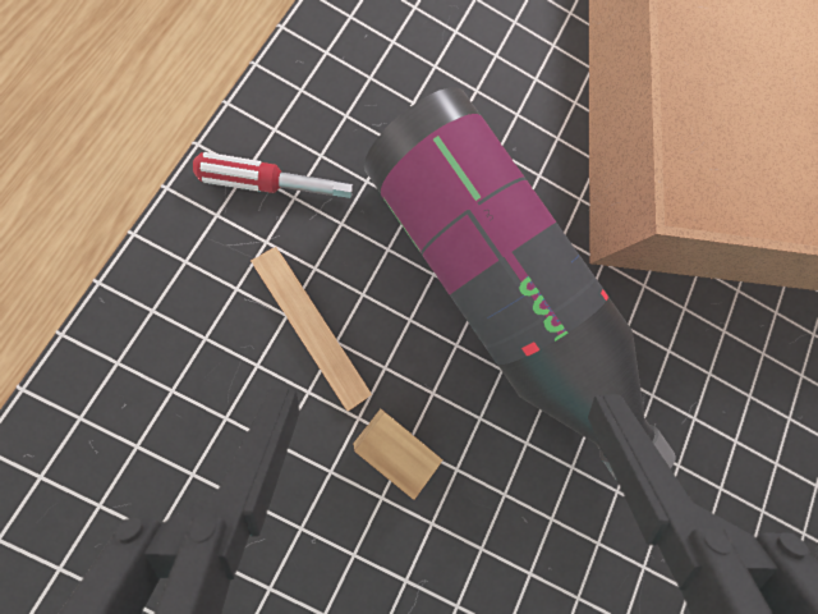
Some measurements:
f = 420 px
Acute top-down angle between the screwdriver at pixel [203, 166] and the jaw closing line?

5 degrees

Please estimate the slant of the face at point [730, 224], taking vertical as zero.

90 degrees

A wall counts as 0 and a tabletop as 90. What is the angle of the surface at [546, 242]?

75 degrees

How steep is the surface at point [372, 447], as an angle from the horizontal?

0 degrees

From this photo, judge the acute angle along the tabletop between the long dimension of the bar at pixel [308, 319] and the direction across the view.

56 degrees

